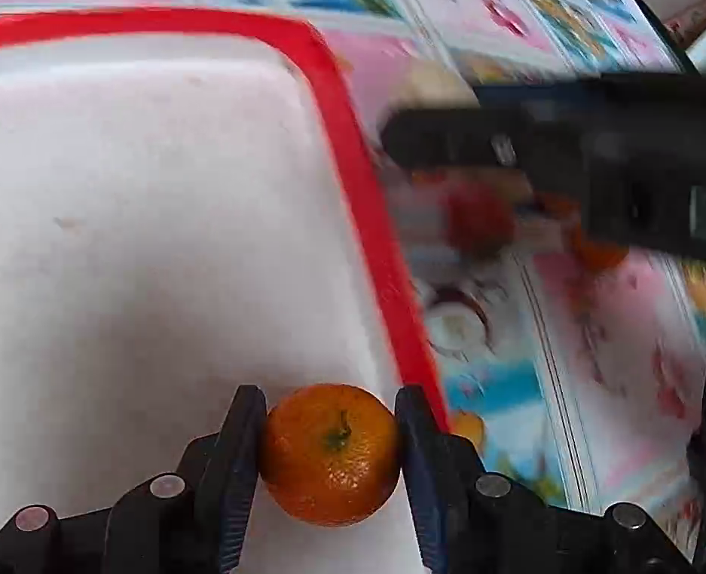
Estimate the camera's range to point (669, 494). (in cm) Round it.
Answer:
20 cm
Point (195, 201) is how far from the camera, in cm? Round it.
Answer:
17 cm
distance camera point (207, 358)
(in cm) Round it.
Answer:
15 cm
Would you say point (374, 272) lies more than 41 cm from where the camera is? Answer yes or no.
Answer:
no
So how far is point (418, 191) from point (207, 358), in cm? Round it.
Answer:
12 cm
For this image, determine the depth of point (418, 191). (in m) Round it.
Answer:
0.22 m
